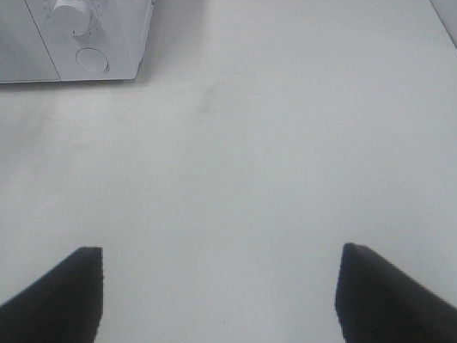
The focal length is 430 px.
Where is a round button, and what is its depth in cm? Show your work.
Pixel: (93, 61)
Opposite edges: (76, 60), (107, 60)
Size in the image = 107 - 76 = 31 px
Real size ~ 3.5 cm
Depth = focal length * real size / size in the image = 430 * 3.5 / 31 = 48.5 cm
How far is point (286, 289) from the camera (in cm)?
34.9
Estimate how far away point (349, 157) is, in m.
0.436
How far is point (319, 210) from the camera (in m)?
0.397
